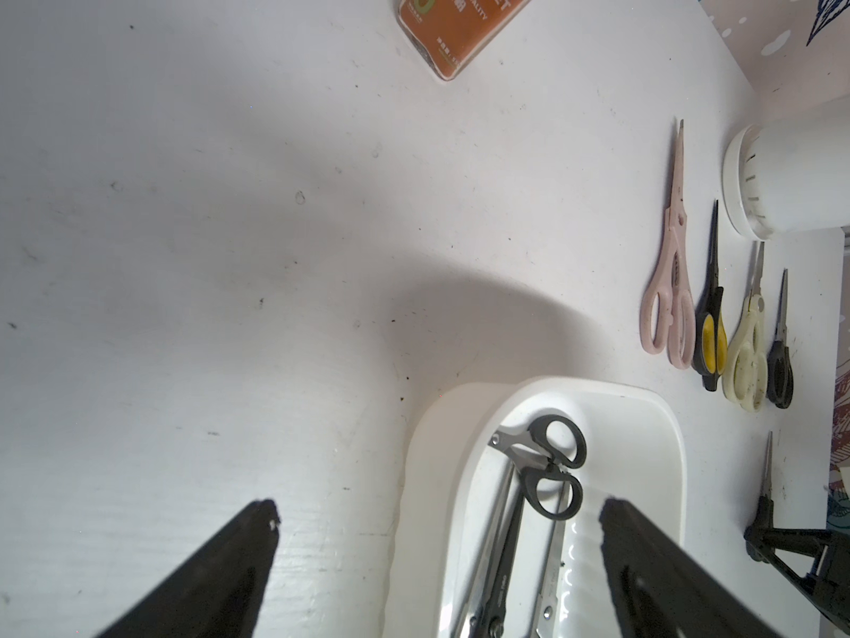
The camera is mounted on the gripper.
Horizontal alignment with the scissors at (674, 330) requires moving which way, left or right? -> It's right for the scissors at (674, 330).
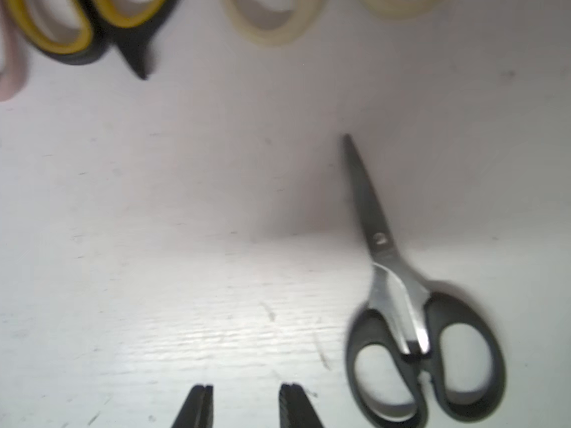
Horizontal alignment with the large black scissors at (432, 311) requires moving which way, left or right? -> It's right for the large black scissors at (432, 311).
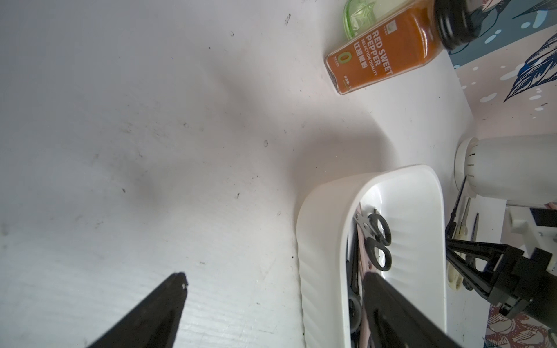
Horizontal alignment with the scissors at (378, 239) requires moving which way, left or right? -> It's right for the scissors at (378, 239).
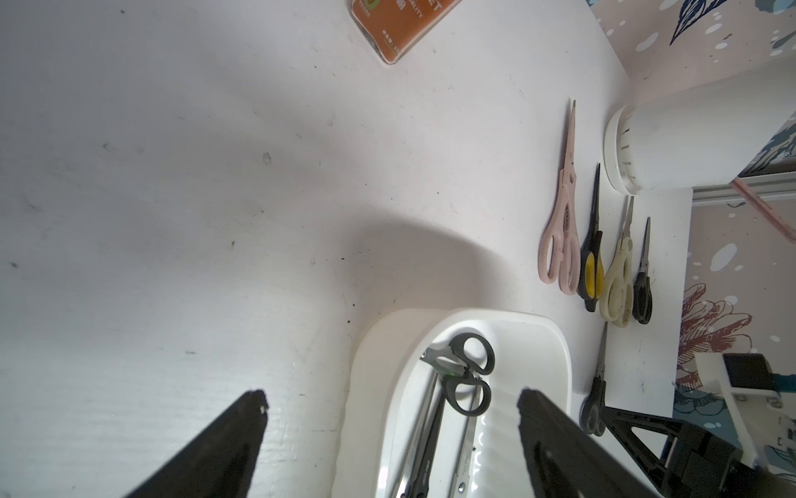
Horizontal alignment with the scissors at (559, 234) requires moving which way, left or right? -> It's right for the scissors at (559, 234).
